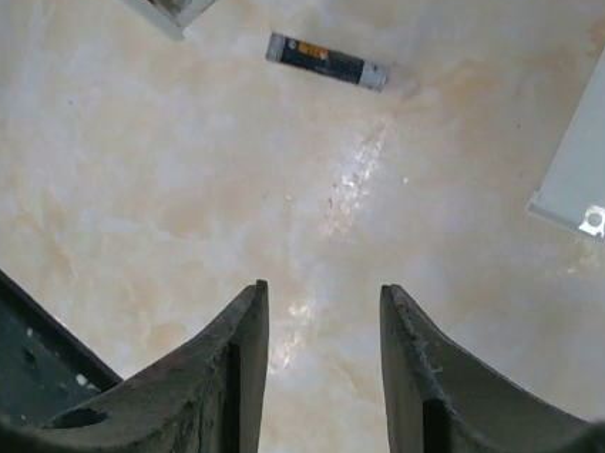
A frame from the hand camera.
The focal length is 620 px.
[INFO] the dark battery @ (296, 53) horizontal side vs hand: Left.
